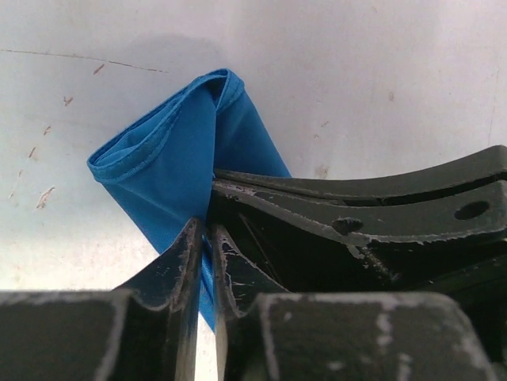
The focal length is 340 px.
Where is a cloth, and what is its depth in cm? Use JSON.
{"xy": [201, 132], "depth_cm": 14.0}
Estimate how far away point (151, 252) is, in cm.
17.4
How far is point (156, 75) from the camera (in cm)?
15.8
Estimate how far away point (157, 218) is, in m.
0.147
